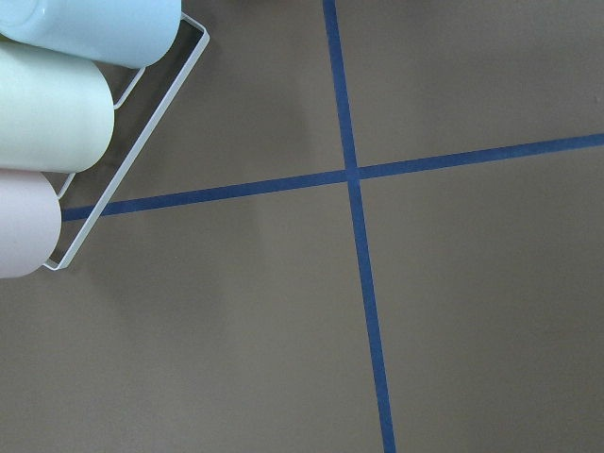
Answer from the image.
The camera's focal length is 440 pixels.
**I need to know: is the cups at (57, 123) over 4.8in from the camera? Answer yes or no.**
yes

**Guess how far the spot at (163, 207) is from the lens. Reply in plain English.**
The camera is separated from the spot at (163, 207) by 14.0in.

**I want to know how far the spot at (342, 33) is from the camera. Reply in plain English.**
The camera is separated from the spot at (342, 33) by 13.8in.

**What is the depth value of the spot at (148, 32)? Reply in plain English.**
The distance between the lens and the spot at (148, 32) is 9.8in.

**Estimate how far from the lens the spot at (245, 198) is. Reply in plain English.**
From where the picture was taken, the spot at (245, 198) is about 14.0in away.

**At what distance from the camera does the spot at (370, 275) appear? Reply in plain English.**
The camera is separated from the spot at (370, 275) by 14.1in.

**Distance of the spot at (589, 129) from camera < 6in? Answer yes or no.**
no

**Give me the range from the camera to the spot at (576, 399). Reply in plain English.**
The spot at (576, 399) is at a depth of 14.3in.

